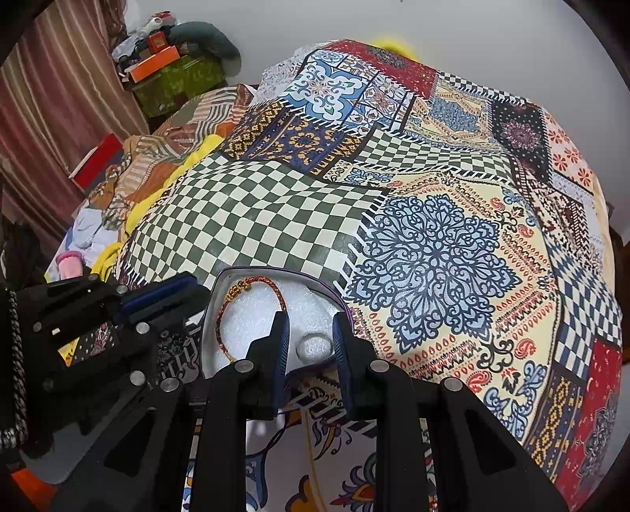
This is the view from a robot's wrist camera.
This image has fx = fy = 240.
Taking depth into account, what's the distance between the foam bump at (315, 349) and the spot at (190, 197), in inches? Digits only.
8.0

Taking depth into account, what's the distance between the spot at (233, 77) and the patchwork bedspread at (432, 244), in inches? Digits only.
66.9

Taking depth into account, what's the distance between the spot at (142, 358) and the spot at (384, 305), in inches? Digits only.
5.8

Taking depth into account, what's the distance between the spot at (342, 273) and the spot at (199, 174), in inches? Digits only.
8.5

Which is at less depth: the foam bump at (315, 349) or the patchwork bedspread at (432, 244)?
foam bump

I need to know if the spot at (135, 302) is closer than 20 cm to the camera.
Yep.

